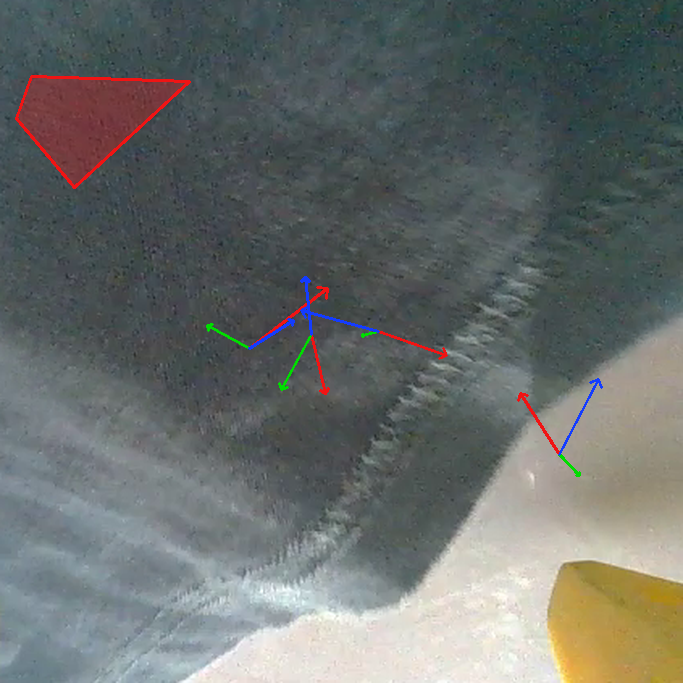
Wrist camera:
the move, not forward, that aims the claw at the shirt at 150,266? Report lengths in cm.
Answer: Left: 1.4 cm and up: 4.9 cm
